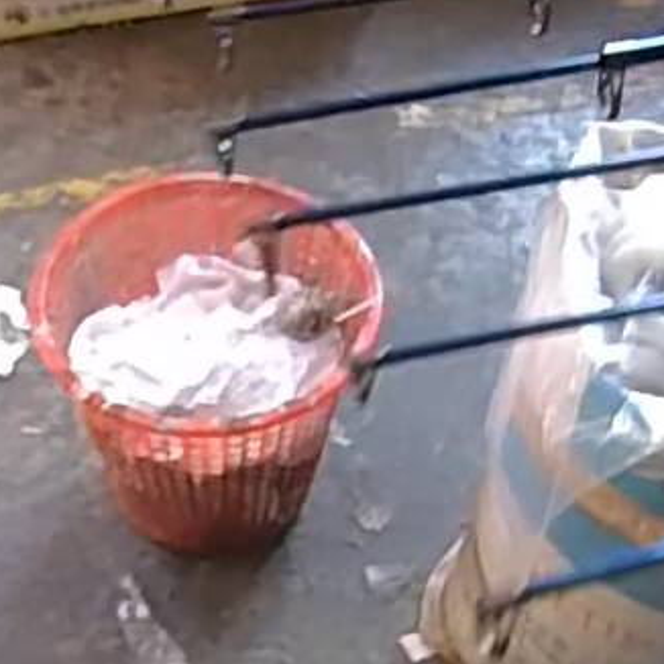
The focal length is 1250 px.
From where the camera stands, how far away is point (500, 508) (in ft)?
3.234

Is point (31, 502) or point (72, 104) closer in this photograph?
point (31, 502)

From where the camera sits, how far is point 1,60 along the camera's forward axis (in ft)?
5.390

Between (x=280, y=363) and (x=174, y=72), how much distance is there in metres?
0.675

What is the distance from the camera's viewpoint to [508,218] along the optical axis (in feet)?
4.817

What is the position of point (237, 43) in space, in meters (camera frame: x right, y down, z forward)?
(-0.120, -0.367, 1.604)

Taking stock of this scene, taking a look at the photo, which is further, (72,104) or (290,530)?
(72,104)

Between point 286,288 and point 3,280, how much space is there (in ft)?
1.294

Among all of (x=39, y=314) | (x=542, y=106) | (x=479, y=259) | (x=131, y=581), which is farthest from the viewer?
(x=542, y=106)

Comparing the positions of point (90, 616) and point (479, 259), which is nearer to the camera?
point (90, 616)

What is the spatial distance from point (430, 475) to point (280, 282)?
0.877 feet

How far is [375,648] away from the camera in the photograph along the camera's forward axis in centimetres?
110.4

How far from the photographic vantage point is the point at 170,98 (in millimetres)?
1598

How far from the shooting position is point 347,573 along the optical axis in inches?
45.50

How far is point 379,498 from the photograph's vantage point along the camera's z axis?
1.222 metres

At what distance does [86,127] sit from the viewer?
1.555 meters

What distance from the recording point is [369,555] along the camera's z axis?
1.171 m

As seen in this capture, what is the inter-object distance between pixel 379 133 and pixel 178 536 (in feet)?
2.039

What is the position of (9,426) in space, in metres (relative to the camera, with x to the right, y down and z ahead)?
(-0.323, 0.095, 1.257)

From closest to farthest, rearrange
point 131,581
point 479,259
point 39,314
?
point 39,314 < point 131,581 < point 479,259

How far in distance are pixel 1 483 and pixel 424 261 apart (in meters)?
0.526

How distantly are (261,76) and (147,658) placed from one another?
790 mm

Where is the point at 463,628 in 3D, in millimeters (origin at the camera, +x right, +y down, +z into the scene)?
(119, 269, 1123)
